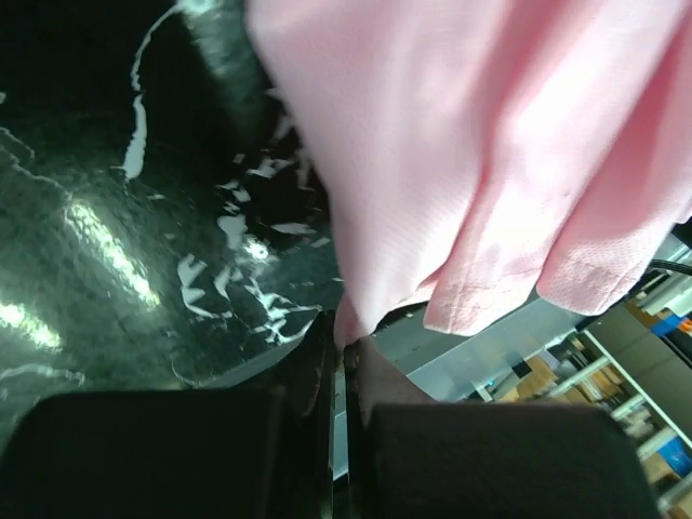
<question>Can you see whether the surface at <375, 349> or the surface at <310, 228> is farther from the camera?</question>
<answer>surface at <310, 228></answer>
<question>Tell which is farther away: the surface at <631, 135> or the surface at <48, 293>.</question>
<answer>surface at <631, 135></answer>
<question>Give me the depth of the surface at <646, 122>. Give it in m. A rough figure will do. Digits only.</question>
<answer>0.13</answer>
<question>Do you think the surface at <224, 123> or the surface at <469, 243> is closer to the camera?</question>
<answer>surface at <224, 123></answer>
<question>Estimate the true distance between the surface at <631, 135> and the surface at <310, 228>. Give it in m. A rough figure will do. Digits only.</question>
<answer>0.10</answer>
<question>What is the distance between the surface at <469, 243> and the surface at <224, 123>, measured point to point? Give it in m. A rough figure will do. Digits only.</question>
<answer>0.08</answer>
